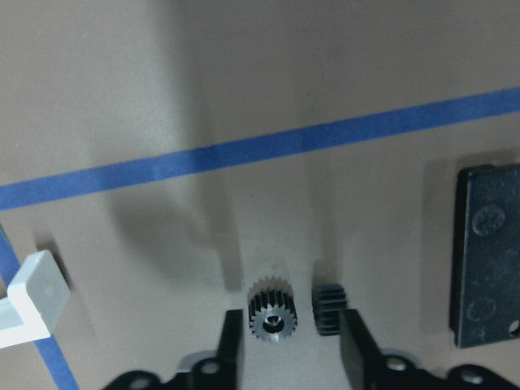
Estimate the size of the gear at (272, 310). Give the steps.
True size ≈ 2.3 cm
Endpoints: (271, 287), (274, 341)
Size in pixels = √((274 − 271)² + (341 − 287)²) = 54 px
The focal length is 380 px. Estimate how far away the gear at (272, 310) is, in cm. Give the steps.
Depth = focal length × true size ÷ size in pixels = 380 × 2.3 ÷ 54 = 16.2 cm
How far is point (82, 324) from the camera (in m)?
0.170
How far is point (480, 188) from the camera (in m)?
0.151
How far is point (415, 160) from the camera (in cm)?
15.5
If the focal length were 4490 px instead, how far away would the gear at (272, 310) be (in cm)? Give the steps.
Depth = focal length × true size ÷ size in pixels = 4490 × 2.3 ÷ 54 = 191.2 cm
